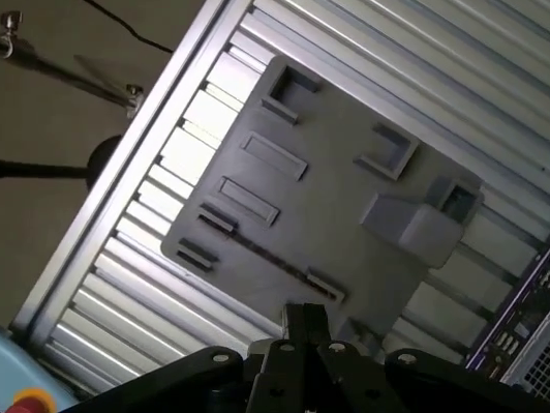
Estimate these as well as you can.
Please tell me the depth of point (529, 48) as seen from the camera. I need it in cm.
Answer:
35.7 cm
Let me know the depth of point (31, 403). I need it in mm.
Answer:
333 mm
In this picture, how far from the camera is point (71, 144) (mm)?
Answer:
1149 mm
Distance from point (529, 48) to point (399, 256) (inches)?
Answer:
8.6 in
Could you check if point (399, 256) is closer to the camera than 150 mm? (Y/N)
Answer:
N
